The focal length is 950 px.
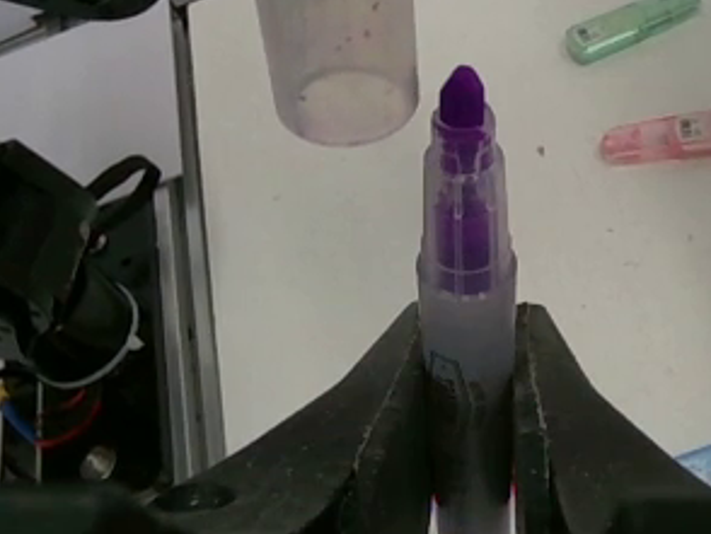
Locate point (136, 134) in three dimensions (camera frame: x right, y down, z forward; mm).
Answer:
(-145, -91, 669)

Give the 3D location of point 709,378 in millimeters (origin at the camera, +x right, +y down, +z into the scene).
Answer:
(168, 54, 433)

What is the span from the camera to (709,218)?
476mm

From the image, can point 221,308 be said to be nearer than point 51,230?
No

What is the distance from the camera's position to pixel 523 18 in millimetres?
599

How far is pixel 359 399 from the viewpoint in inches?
4.13

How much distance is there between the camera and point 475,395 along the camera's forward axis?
11.6 centimetres

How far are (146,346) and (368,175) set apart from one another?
15.9 cm

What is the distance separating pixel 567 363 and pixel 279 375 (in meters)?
0.42

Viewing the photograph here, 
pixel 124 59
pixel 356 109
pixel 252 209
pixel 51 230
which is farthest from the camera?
pixel 124 59

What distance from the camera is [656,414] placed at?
0.43 m

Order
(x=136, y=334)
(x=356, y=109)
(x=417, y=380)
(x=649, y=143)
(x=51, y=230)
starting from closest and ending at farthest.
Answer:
(x=356, y=109) → (x=417, y=380) → (x=51, y=230) → (x=649, y=143) → (x=136, y=334)

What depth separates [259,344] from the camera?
541 mm

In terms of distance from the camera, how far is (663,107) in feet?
1.72

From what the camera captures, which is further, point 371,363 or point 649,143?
point 649,143

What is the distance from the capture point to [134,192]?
61.4 centimetres

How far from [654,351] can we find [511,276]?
0.37 metres

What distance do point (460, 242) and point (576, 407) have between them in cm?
2.1

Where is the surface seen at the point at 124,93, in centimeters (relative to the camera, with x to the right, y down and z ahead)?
(-16.0, -12.3, 69.7)

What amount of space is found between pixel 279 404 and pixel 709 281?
0.764 feet

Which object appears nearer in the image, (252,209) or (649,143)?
(649,143)

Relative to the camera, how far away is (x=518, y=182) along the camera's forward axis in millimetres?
533

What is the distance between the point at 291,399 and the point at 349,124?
1.457 ft
